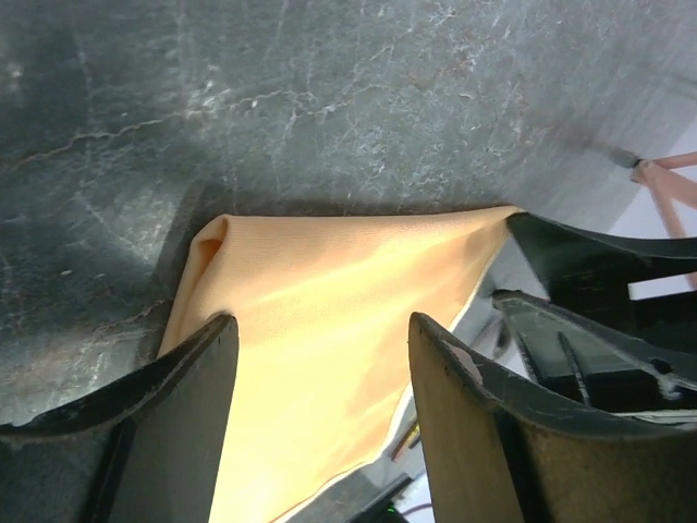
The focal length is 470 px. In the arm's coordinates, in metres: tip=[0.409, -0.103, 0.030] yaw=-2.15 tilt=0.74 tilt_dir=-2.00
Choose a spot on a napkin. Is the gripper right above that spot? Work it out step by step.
Napkin: at (337, 316)
Spot straight below the gripper: (284, 291)
Offset right in the image ≈ 0.027 m
Offset up in the image ≈ -0.040 m
Image right, in the arm's axes = (cos(yaw), sin(yaw)) = (cos(-2.15), sin(-2.15)) = (-0.547, -0.837)
Image up, in the arm's axes = (-sin(yaw), cos(yaw)) = (0.837, -0.547)
Move = offset right × image right + offset up × image up = 0.027 × (-0.547, -0.837) + (-0.040) × (0.837, -0.547) = (-0.048, -0.001) m
Goal = tip + move = (0.409, -0.103) + (-0.048, -0.001) = (0.361, -0.104) m
Length of the move = √((-0.048)² + (-0.001)²) = 0.048 m
Lined up (within 0.02 m)? 0.048 ≥ 0.02, so no
